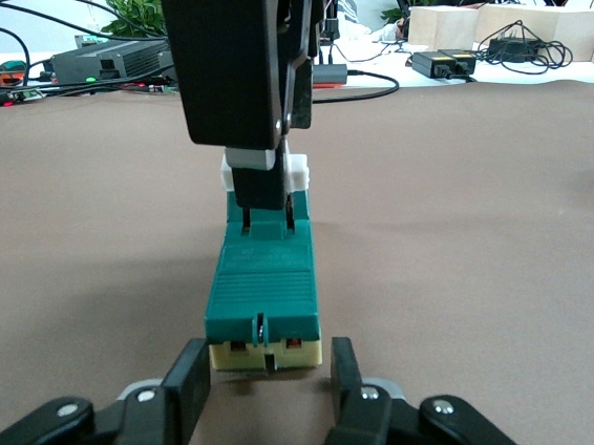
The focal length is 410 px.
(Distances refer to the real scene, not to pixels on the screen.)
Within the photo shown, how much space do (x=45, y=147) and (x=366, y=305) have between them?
389 millimetres

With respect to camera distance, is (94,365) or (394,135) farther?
(394,135)

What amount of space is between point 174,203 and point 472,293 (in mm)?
209

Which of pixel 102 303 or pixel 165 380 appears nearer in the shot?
pixel 165 380

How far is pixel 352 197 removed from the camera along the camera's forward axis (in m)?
0.298

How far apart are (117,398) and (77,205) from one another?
194 millimetres

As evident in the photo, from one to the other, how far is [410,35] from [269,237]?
3.511ft

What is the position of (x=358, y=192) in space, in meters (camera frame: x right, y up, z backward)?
(0.046, 0.022, -0.304)

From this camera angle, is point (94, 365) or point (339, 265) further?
point (339, 265)

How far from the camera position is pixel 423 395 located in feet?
0.493

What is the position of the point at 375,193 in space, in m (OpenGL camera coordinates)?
(0.058, 0.021, -0.302)

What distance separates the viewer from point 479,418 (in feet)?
0.339

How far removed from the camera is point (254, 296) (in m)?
0.160

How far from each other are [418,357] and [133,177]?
27.5 cm

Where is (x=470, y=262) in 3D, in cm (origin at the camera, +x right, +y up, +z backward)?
(9.6, -2.2, -22.2)

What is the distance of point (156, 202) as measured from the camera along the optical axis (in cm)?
30.2

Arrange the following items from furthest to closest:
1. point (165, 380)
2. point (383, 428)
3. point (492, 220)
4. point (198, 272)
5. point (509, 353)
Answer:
point (492, 220) > point (198, 272) > point (509, 353) > point (165, 380) > point (383, 428)

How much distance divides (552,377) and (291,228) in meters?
0.127

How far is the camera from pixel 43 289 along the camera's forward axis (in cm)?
21.5

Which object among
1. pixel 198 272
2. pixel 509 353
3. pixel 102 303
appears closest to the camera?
pixel 509 353

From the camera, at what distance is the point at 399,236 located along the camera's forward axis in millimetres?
248

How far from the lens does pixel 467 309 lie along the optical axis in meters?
0.190

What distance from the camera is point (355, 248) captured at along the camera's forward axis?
0.238 metres
